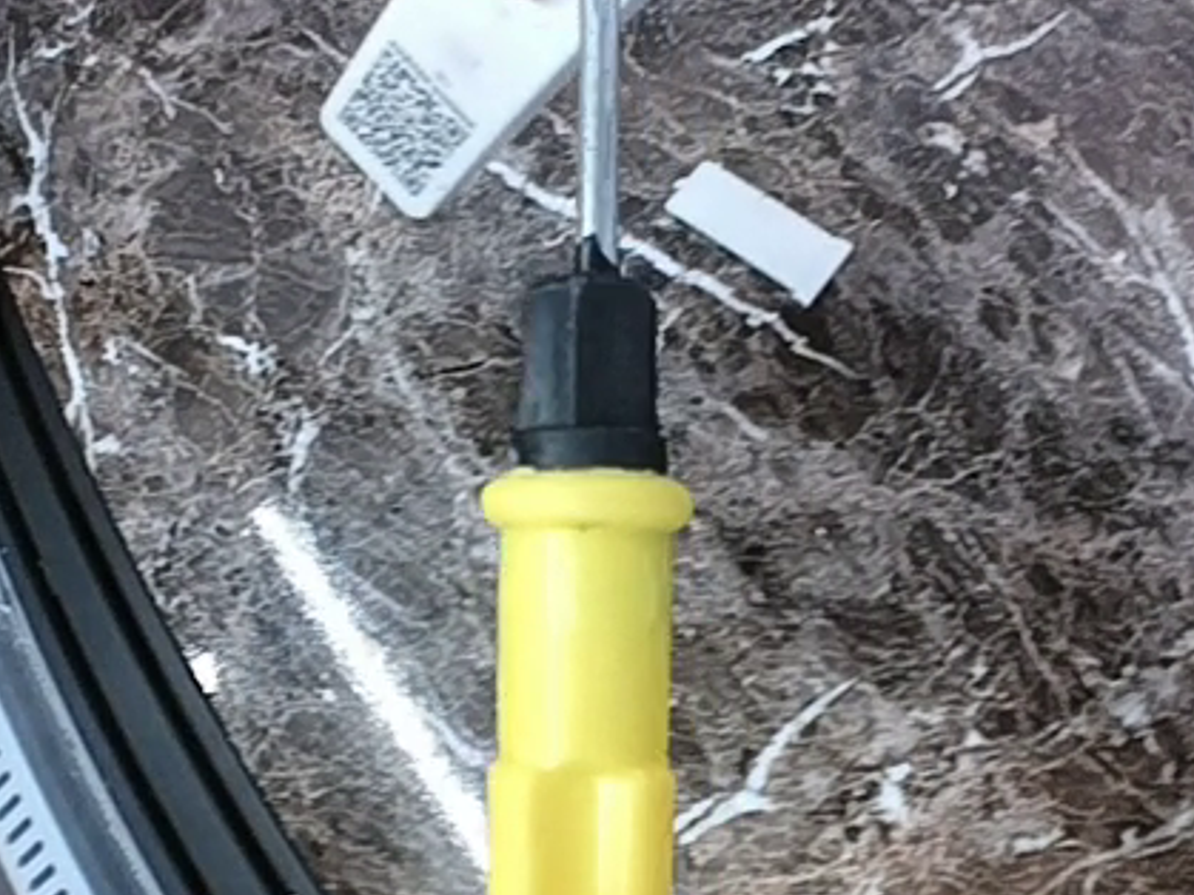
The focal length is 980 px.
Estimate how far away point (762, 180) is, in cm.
32.0
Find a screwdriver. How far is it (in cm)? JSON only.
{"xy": [588, 511], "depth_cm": 8.2}
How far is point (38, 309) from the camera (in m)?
0.387
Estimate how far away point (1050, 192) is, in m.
0.295
